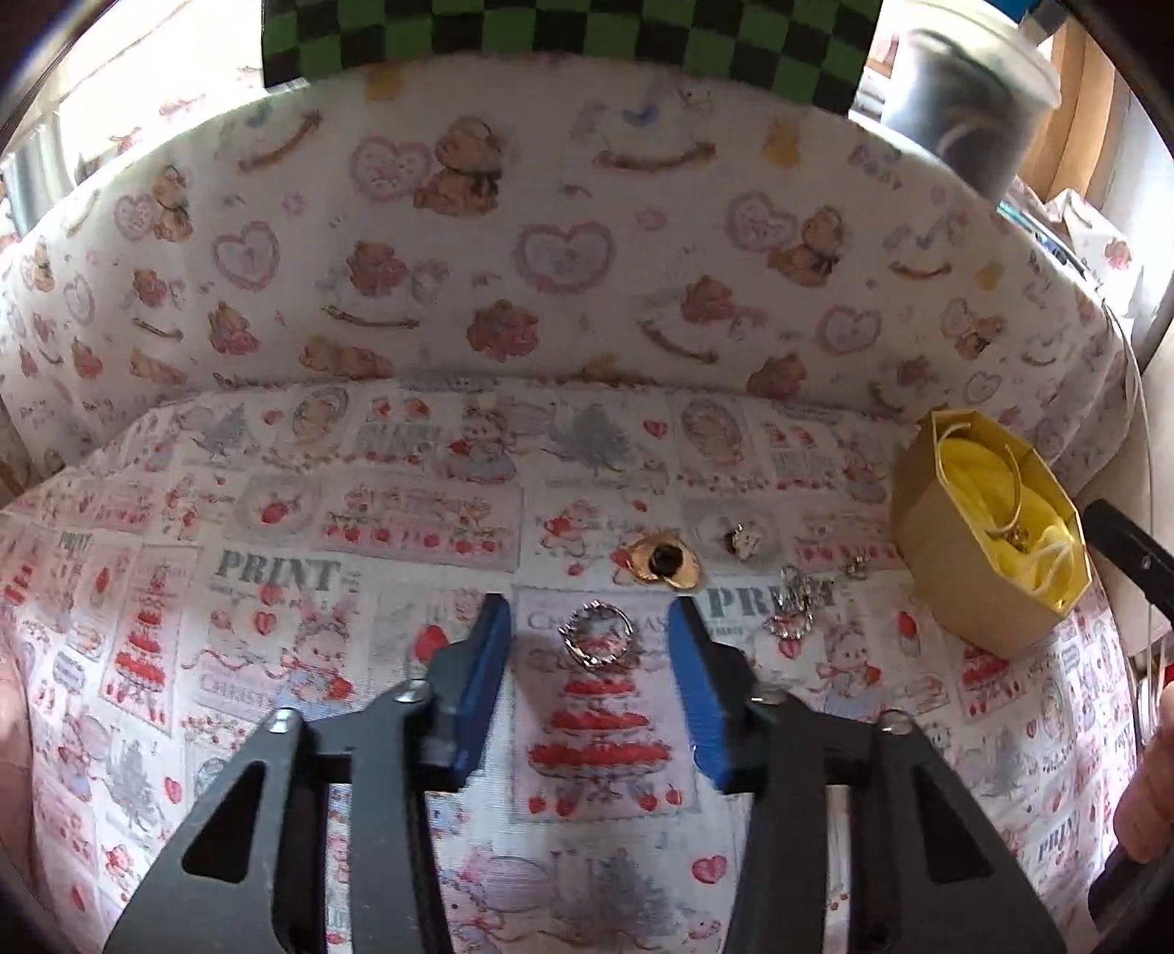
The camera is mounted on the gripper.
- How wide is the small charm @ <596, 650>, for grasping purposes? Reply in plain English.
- The span of the small charm @ <596, 650> from edge to edge is 2.1 centimetres.
